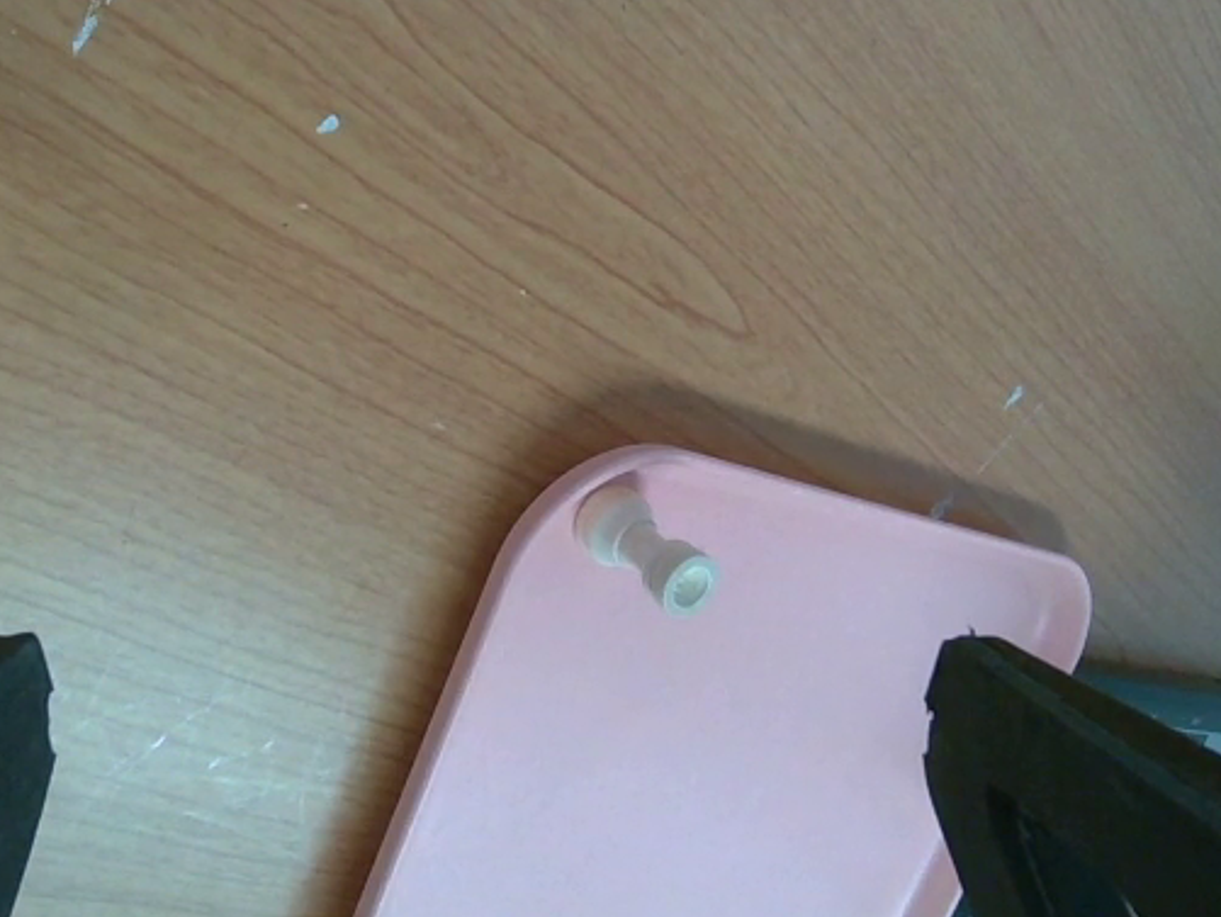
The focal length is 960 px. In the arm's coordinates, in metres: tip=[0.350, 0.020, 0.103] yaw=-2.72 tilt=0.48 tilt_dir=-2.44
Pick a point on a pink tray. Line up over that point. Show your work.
Pink tray: at (640, 767)
Spot straight below the gripper: (265, 410)
Error right in the image ≈ 0.087 m
Error up in the image ≈ -0.111 m
Image right, in the arm's axes = (cos(yaw), sin(yaw)) = (cos(-2.72), sin(-2.72)) = (-0.912, -0.409)
Image up, in the arm's axes = (-sin(yaw), cos(yaw)) = (0.409, -0.912)
Move = error right · image right + error up · image up = 0.087 · (-0.912, -0.409) + (-0.111) · (0.409, -0.912) = (-0.125, 0.066) m
New position = tip + move = (0.350, 0.020) + (-0.125, 0.066) = (0.225, 0.086) m
Distance to move = √((-0.125)² + 0.066²) = 0.141 m
Already lined up (within 0.02 m)? 0.141 ≥ 0.02, so no
